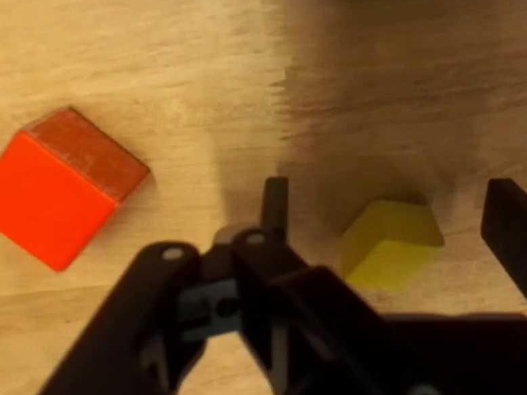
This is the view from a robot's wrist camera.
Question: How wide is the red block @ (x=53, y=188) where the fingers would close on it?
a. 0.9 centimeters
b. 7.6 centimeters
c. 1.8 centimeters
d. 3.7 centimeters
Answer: d

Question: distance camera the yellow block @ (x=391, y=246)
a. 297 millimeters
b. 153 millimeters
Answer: b

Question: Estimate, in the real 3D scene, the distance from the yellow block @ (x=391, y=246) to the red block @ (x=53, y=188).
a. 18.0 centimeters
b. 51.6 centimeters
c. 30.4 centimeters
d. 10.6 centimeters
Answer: d

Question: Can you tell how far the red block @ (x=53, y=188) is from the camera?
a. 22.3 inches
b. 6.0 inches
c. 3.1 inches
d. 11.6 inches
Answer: b

